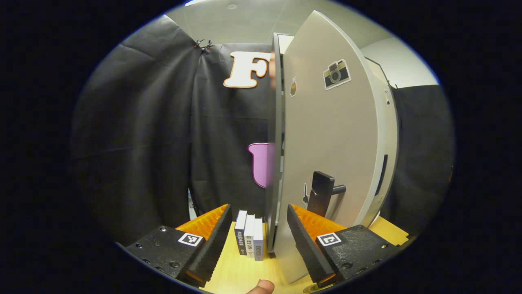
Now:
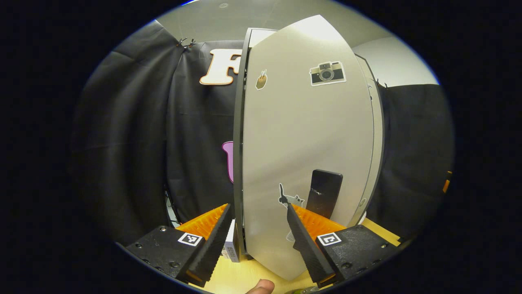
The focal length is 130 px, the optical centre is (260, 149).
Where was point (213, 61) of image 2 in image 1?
[235, 64]
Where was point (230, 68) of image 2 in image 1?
[253, 71]
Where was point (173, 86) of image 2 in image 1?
[195, 88]
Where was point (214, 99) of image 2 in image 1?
[239, 102]
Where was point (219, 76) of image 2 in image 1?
[243, 79]
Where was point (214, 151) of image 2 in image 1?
[239, 153]
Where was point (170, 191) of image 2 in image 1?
[194, 193]
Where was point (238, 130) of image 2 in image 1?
[280, 133]
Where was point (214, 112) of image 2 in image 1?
[240, 115]
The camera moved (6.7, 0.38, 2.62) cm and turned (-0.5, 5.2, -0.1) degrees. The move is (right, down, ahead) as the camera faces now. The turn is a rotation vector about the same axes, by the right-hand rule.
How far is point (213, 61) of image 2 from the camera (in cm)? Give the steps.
Same point in image 1: (235, 64)
Lens distortion: too large to triangulate
Estimated depth ≈ 52.7 cm
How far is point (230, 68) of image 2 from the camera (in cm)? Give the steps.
Same point in image 1: (253, 71)
Lens distortion: too large to triangulate
Estimated depth ≈ 54.9 cm
